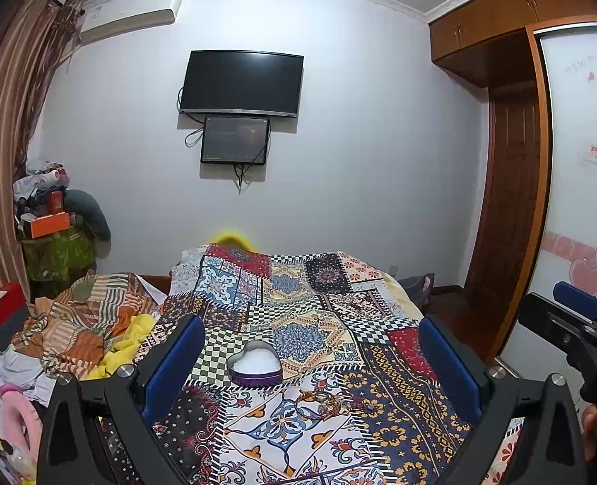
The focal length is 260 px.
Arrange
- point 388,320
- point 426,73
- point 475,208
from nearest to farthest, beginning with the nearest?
point 388,320 → point 426,73 → point 475,208

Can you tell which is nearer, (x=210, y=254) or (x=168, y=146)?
(x=210, y=254)

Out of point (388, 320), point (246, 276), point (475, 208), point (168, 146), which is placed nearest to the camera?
point (388, 320)

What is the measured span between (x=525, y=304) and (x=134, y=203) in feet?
5.978

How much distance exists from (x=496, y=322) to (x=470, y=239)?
817mm

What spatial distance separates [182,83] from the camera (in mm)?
1277

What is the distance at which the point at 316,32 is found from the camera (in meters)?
1.315

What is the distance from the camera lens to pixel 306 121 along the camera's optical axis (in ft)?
4.922

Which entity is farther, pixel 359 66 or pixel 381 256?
pixel 381 256

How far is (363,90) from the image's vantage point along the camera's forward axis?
149.5cm

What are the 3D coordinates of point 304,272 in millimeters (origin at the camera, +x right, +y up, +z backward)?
(23, -118, -998)

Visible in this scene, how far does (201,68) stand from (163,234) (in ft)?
3.587

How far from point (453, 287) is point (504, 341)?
3.907 ft

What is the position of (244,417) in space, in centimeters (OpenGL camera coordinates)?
(-8.5, -26.3, -31.2)

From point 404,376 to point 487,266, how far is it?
6.450ft

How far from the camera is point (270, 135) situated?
148.9 centimetres

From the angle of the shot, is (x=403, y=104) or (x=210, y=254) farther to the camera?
(x=403, y=104)

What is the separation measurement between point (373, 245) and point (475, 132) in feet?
4.755

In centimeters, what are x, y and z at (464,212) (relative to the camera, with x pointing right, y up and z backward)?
(148.1, 27.0, -191.8)

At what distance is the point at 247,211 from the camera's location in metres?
1.597

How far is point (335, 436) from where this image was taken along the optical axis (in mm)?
246

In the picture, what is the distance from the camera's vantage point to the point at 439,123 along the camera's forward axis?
5.411 ft

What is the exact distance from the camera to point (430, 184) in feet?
5.829
